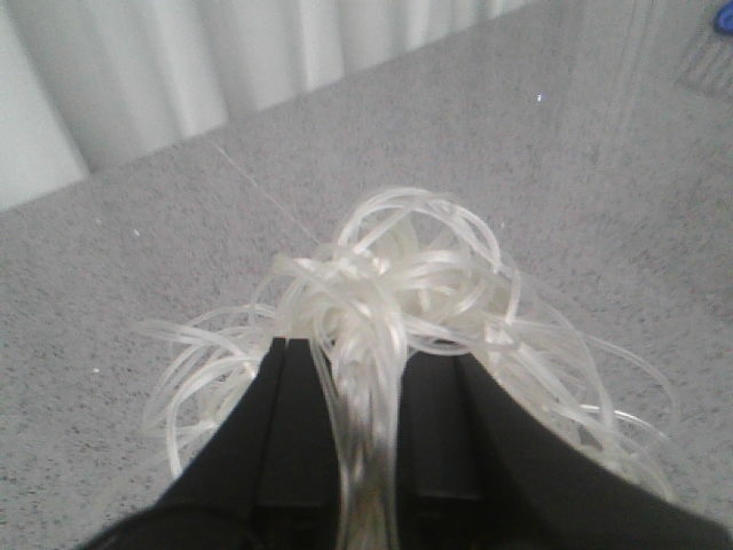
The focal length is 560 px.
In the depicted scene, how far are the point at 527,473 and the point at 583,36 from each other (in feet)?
2.14

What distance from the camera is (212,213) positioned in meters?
0.43

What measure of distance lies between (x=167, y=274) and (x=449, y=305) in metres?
0.29

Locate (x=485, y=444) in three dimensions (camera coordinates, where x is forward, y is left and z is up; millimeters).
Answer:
(82, -17, -28)

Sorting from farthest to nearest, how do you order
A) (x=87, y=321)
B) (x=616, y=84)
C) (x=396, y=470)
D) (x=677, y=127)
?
(x=616, y=84)
(x=677, y=127)
(x=87, y=321)
(x=396, y=470)

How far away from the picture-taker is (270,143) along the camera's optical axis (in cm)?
49.7

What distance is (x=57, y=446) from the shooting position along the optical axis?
0.957 feet

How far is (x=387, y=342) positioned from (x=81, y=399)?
0.27 m

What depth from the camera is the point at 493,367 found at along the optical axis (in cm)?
13.4

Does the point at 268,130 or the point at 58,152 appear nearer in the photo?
the point at 58,152

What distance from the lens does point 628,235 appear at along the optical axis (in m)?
0.38

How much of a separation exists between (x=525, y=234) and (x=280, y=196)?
187mm

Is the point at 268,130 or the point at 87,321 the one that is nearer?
the point at 87,321

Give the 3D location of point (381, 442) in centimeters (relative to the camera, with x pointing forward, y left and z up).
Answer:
(10.1, -0.3, -3.5)

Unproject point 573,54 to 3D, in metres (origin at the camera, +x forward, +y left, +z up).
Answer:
(0.595, -0.216, 0.205)

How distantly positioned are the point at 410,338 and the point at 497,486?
43 millimetres

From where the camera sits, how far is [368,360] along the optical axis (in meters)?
0.11

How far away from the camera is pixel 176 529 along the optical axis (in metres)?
0.06

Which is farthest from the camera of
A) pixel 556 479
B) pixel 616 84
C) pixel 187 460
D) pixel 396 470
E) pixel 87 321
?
pixel 616 84

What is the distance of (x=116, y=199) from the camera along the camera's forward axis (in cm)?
44.6

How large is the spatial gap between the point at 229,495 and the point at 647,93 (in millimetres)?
561

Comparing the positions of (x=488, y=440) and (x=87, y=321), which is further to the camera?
(x=87, y=321)

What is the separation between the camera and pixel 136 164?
48.4 centimetres
